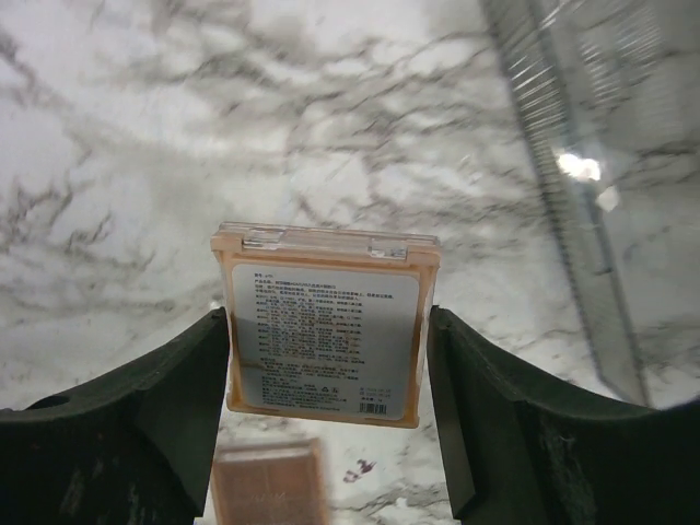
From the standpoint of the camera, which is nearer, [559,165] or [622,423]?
[622,423]

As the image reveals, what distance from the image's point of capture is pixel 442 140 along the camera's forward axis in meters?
0.23

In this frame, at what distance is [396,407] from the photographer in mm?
148

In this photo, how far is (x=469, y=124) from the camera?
226 millimetres

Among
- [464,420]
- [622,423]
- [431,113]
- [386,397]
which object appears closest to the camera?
[622,423]

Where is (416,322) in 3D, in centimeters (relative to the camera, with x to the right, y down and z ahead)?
(2.0, 1.8, 13.5)

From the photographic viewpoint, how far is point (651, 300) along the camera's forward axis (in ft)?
0.79

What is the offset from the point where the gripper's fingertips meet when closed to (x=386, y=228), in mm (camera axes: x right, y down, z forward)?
(24, -40, 87)

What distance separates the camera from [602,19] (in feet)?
0.71

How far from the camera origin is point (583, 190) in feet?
0.76

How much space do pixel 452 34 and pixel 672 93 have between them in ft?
0.39

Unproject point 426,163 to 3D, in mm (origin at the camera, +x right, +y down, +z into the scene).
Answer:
(39, -55, 230)

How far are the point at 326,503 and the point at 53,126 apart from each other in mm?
268

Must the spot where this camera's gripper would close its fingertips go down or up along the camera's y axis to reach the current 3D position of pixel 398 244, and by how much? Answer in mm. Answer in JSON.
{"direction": "up", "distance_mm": 26}

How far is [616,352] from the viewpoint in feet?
0.80

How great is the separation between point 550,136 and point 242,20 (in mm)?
172

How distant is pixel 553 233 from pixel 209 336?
0.19 m

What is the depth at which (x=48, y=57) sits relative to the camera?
0.737 ft

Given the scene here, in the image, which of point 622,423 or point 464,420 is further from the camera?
point 464,420

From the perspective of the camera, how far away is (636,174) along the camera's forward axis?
0.748 ft

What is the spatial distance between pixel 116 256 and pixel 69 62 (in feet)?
0.34

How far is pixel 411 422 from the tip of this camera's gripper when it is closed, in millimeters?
45

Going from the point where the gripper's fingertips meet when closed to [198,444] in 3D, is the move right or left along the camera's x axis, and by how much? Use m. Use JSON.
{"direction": "left", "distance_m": 0.031}

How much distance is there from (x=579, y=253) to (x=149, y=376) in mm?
225

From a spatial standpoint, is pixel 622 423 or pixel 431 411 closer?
pixel 622 423

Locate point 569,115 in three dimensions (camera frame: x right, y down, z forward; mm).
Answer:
(114, -79, 224)

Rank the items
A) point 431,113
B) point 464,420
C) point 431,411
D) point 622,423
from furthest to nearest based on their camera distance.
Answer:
point 431,411, point 431,113, point 464,420, point 622,423
